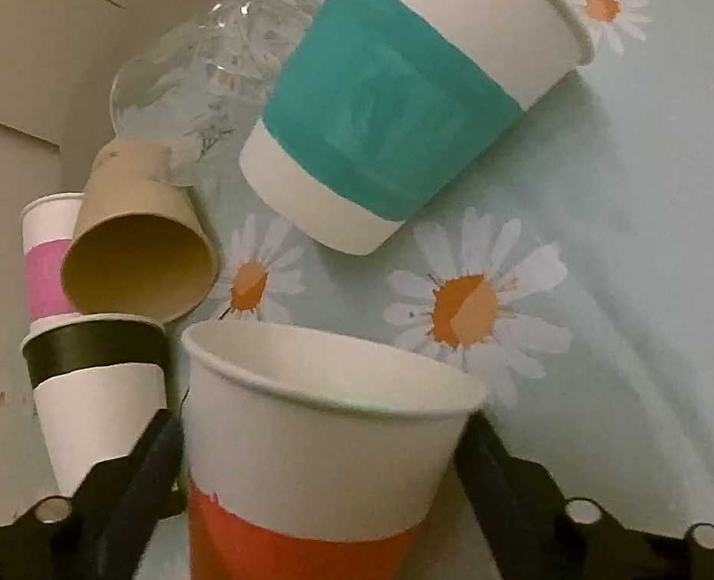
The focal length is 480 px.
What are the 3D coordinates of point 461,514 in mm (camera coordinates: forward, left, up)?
(123, -31, -64)

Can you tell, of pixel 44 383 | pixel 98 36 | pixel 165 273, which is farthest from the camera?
pixel 98 36

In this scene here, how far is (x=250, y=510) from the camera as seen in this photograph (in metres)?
0.085

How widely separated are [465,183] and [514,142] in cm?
2.1

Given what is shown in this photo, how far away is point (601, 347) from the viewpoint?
0.111 metres

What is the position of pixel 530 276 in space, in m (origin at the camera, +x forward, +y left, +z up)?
(0.127, -0.049, 0.004)

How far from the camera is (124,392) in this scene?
178mm

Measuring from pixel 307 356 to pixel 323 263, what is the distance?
50 millimetres

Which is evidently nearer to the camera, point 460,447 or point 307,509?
point 307,509

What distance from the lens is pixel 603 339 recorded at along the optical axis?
11.1 centimetres

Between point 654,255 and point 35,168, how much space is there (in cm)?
154.6

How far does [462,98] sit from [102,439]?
0.178m

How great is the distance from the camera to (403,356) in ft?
0.430

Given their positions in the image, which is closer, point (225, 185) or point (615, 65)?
point (615, 65)

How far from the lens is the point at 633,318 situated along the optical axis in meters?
0.107

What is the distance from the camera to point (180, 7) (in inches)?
16.99

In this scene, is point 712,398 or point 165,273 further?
point 165,273

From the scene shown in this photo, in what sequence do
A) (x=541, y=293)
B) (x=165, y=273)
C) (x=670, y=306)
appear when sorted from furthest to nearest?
1. (x=165, y=273)
2. (x=541, y=293)
3. (x=670, y=306)

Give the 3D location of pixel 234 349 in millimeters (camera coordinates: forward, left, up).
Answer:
(123, 33, -16)

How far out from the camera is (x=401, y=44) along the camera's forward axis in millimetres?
96

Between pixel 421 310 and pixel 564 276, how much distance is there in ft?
0.150

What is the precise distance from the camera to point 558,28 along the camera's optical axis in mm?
91

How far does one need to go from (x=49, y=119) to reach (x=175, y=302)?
4.659ft
